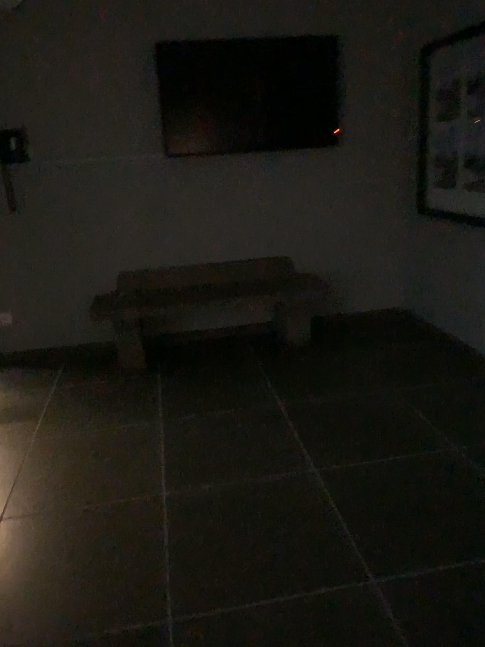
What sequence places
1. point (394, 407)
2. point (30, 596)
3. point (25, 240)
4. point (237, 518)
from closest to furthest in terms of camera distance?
point (30, 596) < point (237, 518) < point (394, 407) < point (25, 240)

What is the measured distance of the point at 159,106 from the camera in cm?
372

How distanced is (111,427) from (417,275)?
2.62 metres

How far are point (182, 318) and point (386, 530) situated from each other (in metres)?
2.18

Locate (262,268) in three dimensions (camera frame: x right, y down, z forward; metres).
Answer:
(0.16, -0.36, 4.01)

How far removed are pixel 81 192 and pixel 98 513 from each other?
7.89ft

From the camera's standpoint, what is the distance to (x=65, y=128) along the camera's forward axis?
3.71 metres

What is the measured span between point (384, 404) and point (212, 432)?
3.19 feet

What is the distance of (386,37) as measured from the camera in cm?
385

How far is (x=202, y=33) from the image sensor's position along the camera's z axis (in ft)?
12.0

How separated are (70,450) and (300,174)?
2553 millimetres

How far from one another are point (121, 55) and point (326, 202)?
1.79 meters

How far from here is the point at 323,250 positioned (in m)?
4.26

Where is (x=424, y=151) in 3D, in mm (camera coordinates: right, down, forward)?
(1310, -1179, 3840)

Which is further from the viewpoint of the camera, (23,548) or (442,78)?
(442,78)

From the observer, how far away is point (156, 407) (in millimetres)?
3172

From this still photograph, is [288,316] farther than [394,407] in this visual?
Yes

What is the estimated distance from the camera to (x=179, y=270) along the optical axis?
4.01m

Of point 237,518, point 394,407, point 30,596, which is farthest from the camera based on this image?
point 394,407

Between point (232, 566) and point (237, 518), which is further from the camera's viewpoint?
point (237, 518)

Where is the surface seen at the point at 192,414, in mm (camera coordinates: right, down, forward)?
(-281, 557, 3047)

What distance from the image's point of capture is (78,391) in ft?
11.3

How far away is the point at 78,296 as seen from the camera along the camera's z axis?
4.06 meters
